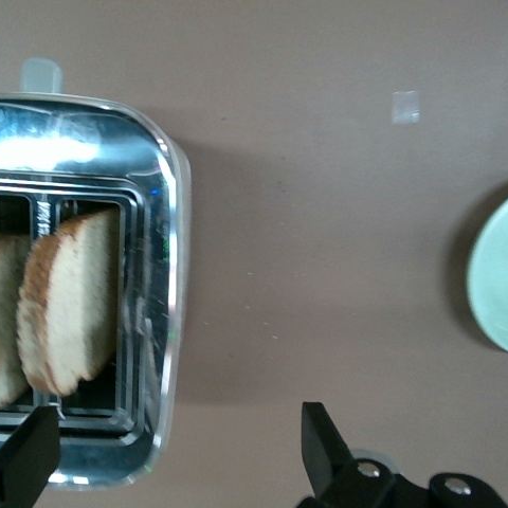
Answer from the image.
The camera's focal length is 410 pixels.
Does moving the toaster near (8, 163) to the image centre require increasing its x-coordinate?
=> yes
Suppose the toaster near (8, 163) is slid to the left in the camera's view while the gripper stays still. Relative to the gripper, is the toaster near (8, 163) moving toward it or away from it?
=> away from it
